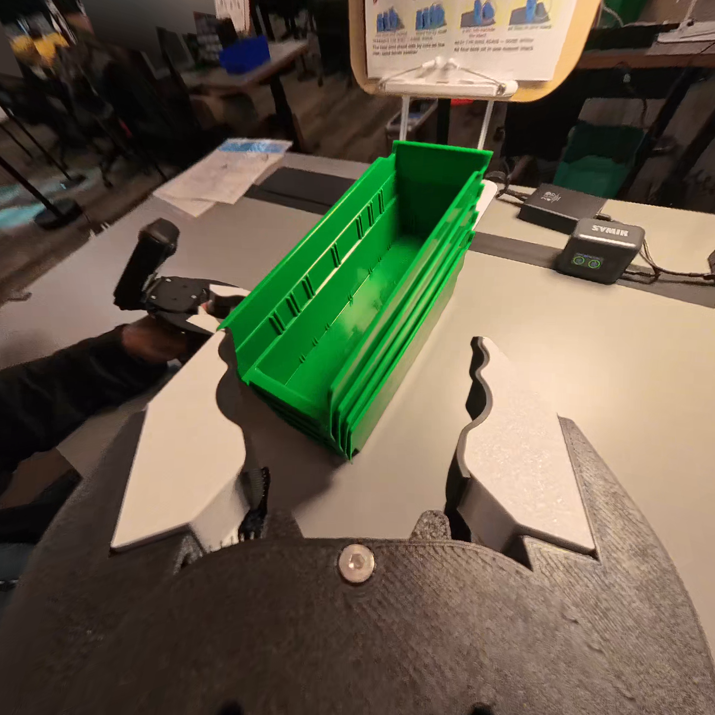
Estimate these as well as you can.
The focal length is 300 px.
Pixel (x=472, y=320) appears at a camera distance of 41 centimeters.
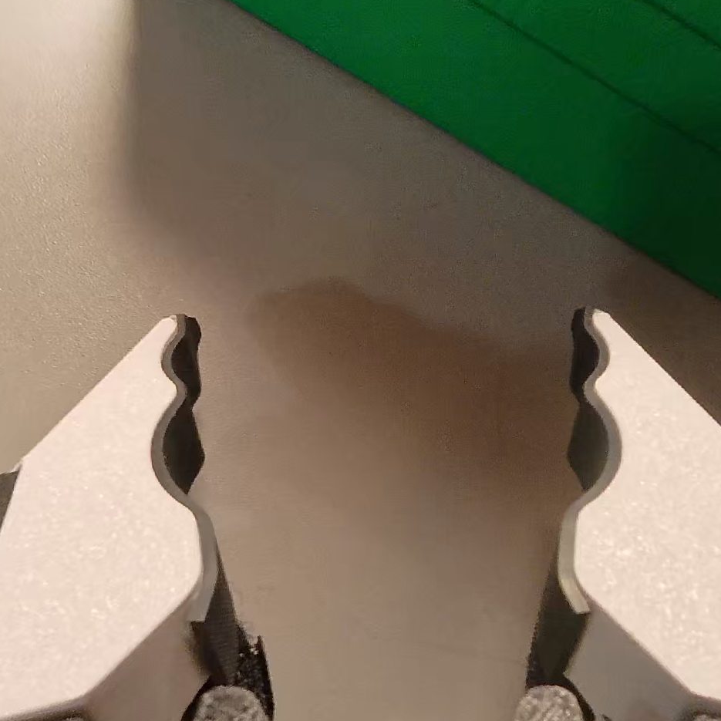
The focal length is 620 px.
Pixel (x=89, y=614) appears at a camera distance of 7 centimeters.
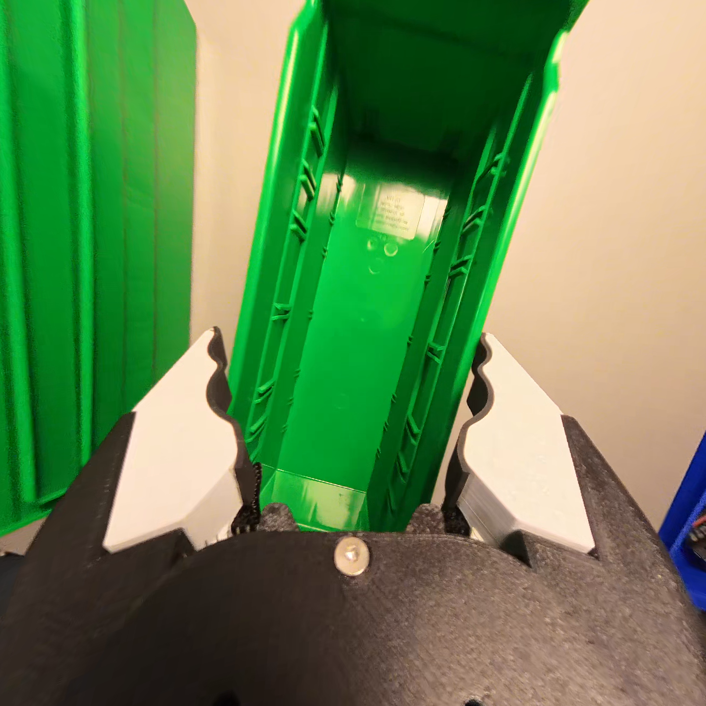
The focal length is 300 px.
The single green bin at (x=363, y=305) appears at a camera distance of 21 centimeters.
